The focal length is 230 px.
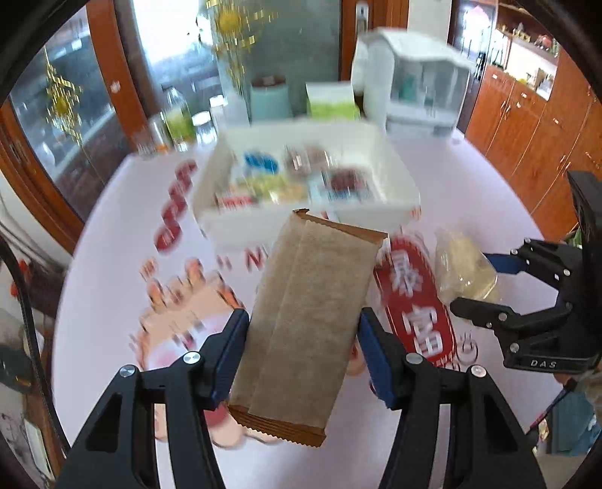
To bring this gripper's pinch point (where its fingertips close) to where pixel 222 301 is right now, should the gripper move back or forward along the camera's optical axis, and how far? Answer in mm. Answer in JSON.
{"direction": "forward", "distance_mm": 164}

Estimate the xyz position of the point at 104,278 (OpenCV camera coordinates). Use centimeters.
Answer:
(-36.5, 4.3, 31.8)

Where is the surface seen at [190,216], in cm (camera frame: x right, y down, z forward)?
(-19.8, -7.0, 38.3)

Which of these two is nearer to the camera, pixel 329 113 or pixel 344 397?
pixel 344 397

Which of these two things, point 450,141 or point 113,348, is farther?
point 450,141

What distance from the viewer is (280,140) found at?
0.425 meters

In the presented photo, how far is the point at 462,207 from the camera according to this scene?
381mm

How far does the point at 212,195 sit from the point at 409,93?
493mm

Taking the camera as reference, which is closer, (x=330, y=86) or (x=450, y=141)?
(x=330, y=86)

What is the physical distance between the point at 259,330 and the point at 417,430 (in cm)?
8.0

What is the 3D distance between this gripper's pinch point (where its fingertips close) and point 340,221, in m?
0.187

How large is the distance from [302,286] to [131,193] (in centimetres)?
55.5

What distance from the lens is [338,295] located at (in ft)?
0.357

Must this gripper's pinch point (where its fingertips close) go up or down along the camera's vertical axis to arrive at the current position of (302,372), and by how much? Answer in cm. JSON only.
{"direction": "down", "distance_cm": 2.1}

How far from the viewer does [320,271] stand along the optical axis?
4.38 inches

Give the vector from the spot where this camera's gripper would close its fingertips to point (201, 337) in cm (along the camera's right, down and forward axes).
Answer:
(-12.7, 7.2, 13.8)

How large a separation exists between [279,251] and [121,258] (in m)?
0.396

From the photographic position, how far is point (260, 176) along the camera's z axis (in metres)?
0.377

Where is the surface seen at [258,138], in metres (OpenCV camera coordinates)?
(-0.082, -0.234, 0.418)

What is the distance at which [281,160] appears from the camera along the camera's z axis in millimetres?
453

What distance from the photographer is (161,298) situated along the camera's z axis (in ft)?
0.980

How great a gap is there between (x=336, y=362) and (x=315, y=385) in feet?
0.050

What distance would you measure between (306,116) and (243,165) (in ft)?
0.991

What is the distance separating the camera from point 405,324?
26.9cm

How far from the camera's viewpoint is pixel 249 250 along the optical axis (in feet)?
1.110

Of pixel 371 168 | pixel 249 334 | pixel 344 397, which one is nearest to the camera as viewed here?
pixel 249 334

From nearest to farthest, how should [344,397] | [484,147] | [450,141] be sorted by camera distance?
[344,397] < [450,141] < [484,147]
